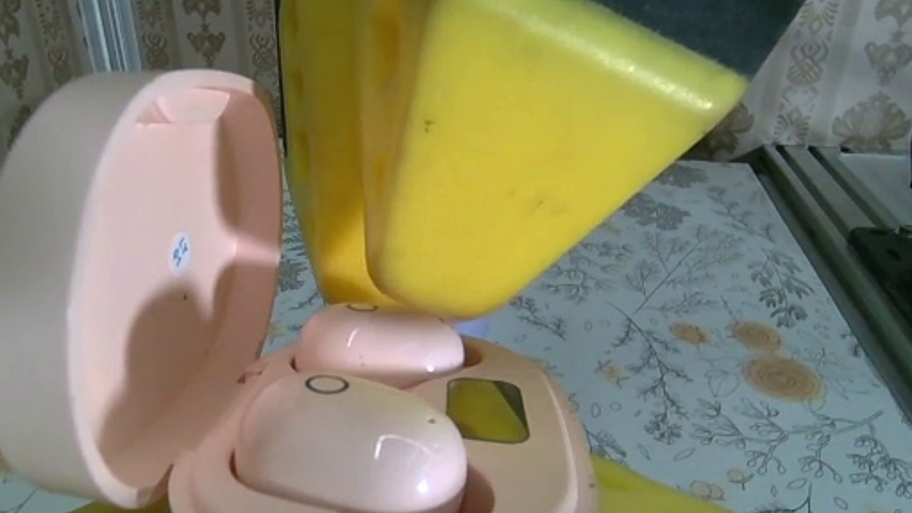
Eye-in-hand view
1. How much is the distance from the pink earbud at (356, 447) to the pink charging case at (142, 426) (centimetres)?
2.4
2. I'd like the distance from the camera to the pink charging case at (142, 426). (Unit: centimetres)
6.8
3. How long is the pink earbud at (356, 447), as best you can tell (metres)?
0.020
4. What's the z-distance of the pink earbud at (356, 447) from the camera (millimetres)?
57
